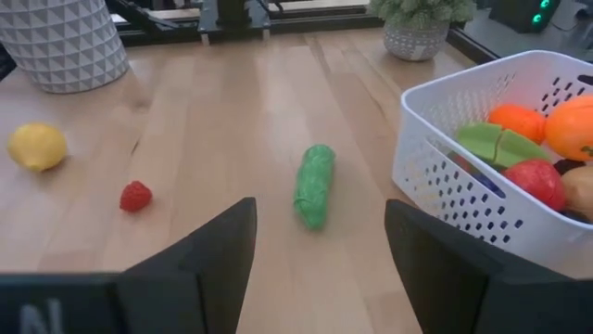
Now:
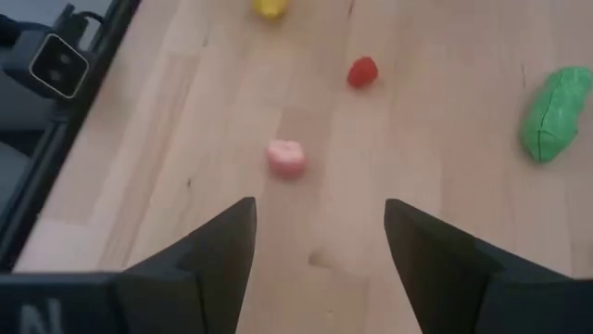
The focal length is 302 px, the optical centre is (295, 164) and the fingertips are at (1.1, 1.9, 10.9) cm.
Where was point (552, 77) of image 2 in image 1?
[304, 156]
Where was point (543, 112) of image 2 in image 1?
[299, 184]
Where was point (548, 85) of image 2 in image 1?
[303, 163]
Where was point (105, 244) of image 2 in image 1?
out of view
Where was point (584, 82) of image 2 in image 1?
[325, 155]
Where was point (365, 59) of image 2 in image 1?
[135, 185]
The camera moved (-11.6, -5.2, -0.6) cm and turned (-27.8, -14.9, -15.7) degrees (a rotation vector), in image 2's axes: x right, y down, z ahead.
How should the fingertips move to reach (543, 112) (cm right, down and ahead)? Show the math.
In image 1: (299, 184)
Lens distortion: small
Without the rotation = (299, 184) rotated by (27.8, 14.9, 15.7) degrees = (400, 41)
Parallax in x = 400 - 543 = -143 px
Pixels from centre = 400 - 295 = 105 px
Depth = (focal length * move right - pixels from centre * move ahead) / parallax = (302 * (-11.6) - 105 * (-0.6)) / (-143) = (-3503.2 - (-63)) / (-143) = -3440.2 / (-143) = 24.1 cm
Right of the camera: about 20.1 cm
Down from the camera: about -4.2 cm
From the fingertips = (right, down, depth) - fingertips = (20.1, -4.2, 24.1) - (1.1, 1.9, 10.9) = (19.0, -6.1, 13.2) cm
Between the fingers? no
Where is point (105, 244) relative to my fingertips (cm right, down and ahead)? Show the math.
In image 1: out of view, so can't triangulate
Estimated depth: about 24.9 cm
Right of the camera: about -15.9 cm
Down from the camera: about 6.7 cm
From the fingertips = (right, down, depth) - fingertips = (-15.9, 6.7, 24.9) - (1.1, 1.9, 10.9) = (-17.0, 4.8, 14.0) cm
Between the fingers? no
